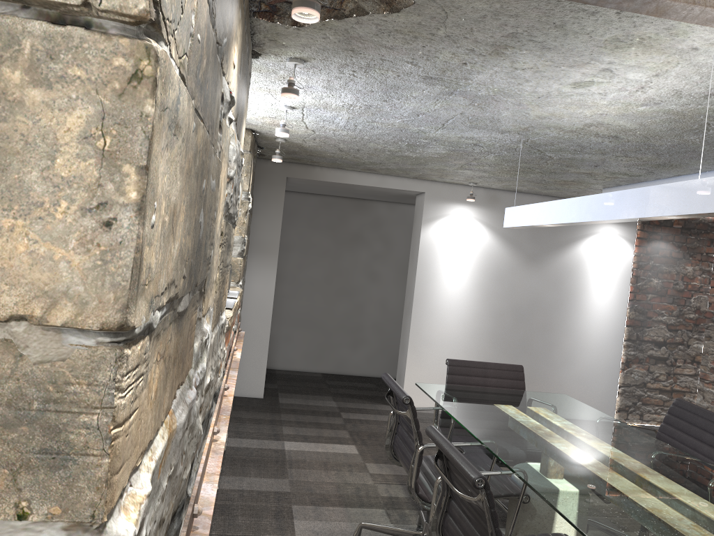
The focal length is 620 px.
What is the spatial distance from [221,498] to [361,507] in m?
0.77

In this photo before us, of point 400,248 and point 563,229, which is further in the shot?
point 400,248

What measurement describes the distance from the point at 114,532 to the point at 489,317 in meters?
5.53

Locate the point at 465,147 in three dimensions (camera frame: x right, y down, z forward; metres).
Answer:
(0.70, -0.78, 4.00)

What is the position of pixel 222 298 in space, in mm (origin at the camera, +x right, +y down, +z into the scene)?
(-465, 104, 2129)

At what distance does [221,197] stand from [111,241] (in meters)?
1.05

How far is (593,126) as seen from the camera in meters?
3.10

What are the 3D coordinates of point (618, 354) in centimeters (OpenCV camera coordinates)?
(260, 86, 614)

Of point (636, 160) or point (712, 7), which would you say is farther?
point (636, 160)

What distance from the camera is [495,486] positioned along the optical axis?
265 centimetres

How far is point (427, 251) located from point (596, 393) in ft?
7.31

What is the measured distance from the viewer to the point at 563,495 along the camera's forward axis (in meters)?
1.92

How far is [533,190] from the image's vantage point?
5.72 metres

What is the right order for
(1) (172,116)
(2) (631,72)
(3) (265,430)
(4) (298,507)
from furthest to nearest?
(3) (265,430) > (4) (298,507) > (2) (631,72) > (1) (172,116)

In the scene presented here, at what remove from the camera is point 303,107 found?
3.37 meters

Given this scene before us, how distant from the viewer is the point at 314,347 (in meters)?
7.04

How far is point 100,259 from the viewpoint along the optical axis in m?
0.55

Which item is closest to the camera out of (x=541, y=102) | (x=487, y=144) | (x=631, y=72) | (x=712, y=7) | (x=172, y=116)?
(x=172, y=116)

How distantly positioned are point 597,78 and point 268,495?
2.67m

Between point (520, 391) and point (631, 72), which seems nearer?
point (631, 72)

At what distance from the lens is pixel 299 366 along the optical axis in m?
7.02

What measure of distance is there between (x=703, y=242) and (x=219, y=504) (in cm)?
435

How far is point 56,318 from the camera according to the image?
55 cm
